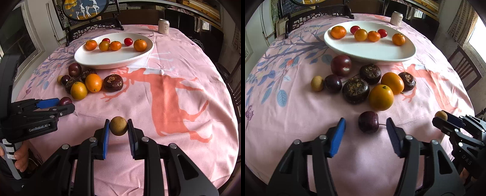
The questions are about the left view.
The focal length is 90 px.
the cloth at (165, 105) depth ... 15.0cm
the round tan longan at (118, 125) depth ... 10.4cm
point (88, 51) observed depth ... 29.9cm
lens-to-point (111, 36) distance ... 32.9cm
d(the round tan longan at (118, 125), the cloth at (165, 105)) ... 9.7cm
